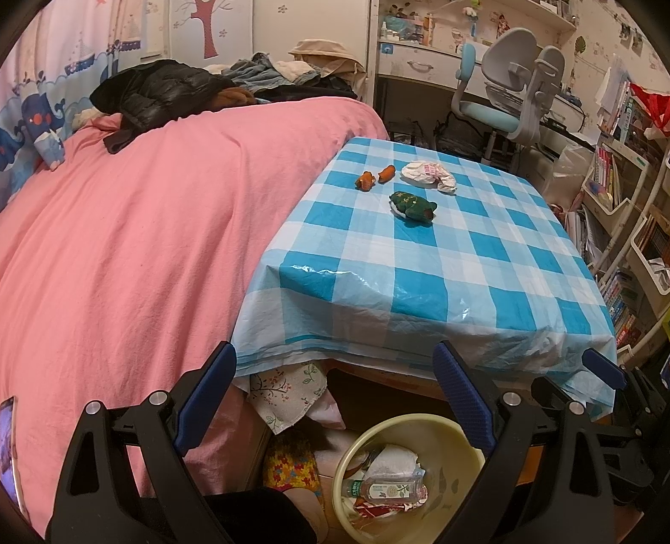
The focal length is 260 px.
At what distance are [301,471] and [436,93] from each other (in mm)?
2011

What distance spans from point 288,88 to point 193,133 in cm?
54.1

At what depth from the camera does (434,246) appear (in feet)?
0.990

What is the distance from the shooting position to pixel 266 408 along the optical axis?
28.1 centimetres

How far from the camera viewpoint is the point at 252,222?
0.302 m

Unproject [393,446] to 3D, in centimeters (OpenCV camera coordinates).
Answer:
(11.6, 34.5, 42.8)

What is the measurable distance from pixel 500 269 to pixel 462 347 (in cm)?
11.8

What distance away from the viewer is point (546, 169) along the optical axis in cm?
83.4

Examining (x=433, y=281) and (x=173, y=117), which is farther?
(x=173, y=117)

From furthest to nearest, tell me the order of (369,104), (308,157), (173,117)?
(369,104) → (173,117) → (308,157)

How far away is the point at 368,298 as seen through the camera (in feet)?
0.789

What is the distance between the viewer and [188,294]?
21.1 cm

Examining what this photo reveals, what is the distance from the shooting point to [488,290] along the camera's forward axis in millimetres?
251

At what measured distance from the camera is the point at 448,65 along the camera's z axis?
0.894 metres

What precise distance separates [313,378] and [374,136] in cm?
70.1

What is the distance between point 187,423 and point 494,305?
0.894 ft

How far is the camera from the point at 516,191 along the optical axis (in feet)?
1.528

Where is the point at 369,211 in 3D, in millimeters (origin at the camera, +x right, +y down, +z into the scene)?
(46, -83, 349)

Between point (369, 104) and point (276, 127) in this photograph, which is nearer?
point (276, 127)

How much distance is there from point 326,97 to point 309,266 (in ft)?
2.625

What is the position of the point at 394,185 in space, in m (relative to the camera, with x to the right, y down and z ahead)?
(0.102, -0.147, 0.419)

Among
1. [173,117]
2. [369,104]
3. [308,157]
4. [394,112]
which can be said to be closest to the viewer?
[308,157]
